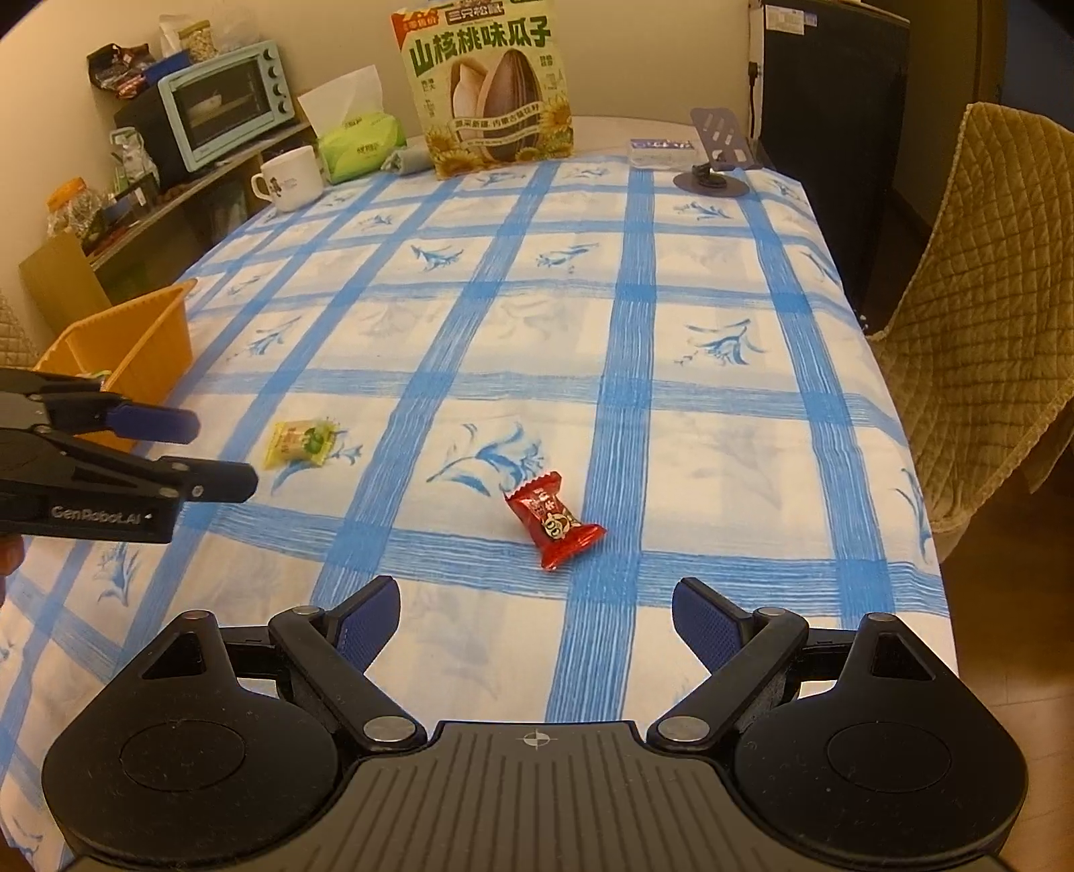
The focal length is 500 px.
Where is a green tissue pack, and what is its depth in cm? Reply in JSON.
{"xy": [360, 141], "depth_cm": 62.3}
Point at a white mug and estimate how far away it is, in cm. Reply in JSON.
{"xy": [289, 178], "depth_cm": 56.1}
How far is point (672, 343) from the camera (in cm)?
29.8
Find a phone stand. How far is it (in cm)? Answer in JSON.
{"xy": [715, 155], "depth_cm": 42.6}
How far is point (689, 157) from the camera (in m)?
0.496
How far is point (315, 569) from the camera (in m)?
0.222
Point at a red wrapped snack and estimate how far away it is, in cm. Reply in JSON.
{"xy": [554, 524], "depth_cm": 20.6}
